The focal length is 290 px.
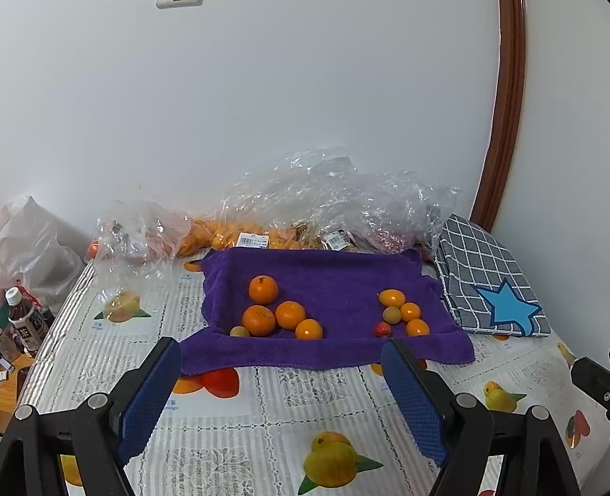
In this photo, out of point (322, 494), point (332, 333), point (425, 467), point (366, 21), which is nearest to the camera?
point (322, 494)

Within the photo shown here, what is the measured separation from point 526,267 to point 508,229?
119 millimetres

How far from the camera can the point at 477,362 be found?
0.342 metres

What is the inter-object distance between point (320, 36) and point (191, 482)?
69.6 cm

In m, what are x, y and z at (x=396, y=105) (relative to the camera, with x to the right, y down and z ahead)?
(0.207, -0.315, 0.564)

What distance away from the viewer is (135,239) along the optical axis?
414 mm

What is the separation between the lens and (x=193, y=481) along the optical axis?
0.580ft

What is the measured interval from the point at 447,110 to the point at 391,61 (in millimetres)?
188

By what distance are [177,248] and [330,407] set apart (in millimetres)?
353

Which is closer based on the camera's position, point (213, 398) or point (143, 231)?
point (213, 398)

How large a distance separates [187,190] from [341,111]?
35.8 cm

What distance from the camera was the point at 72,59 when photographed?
344 mm

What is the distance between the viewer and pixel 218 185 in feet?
1.857

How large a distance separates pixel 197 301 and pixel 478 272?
0.526 metres

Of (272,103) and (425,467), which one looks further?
(272,103)

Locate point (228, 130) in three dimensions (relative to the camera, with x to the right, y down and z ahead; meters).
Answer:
(-0.146, -0.231, 0.519)

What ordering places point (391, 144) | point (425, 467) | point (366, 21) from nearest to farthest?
point (425, 467) < point (366, 21) < point (391, 144)

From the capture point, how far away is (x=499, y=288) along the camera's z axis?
0.482m

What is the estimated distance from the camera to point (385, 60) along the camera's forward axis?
507 mm

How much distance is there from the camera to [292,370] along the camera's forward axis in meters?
0.316

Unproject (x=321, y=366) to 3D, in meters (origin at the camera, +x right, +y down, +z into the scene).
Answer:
(0.021, 0.136, 0.315)

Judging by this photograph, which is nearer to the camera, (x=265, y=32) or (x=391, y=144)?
(x=265, y=32)

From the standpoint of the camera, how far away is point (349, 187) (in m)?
0.574
